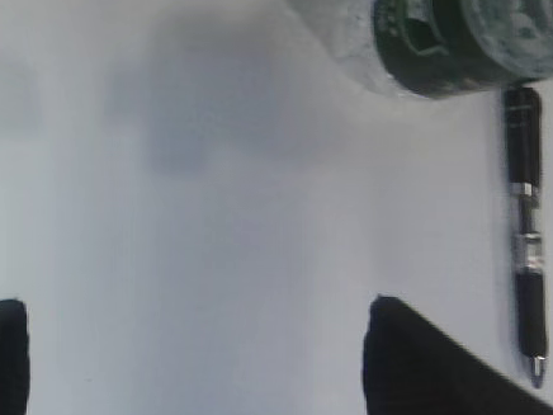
Quick one, camera's view: which side of the dark pen located at (521, 100) is closer to the gripper, right or left?
left

Towing the bottle located at (485, 9) and the dark pen located at (521, 100) away from the lens together, is the bottle located at (485, 9) the trailing one?
yes

Suppose the dark pen located at (521, 100) and the bottle located at (485, 9) were aligned directly in front of the lens, one behind the other. Which would be hidden, the bottle located at (485, 9) or the dark pen located at (521, 100)?
the dark pen

Would shifting the gripper to the left, as the camera sees it, shrink its sideways misalignment with the bottle located at (485, 9)?
no

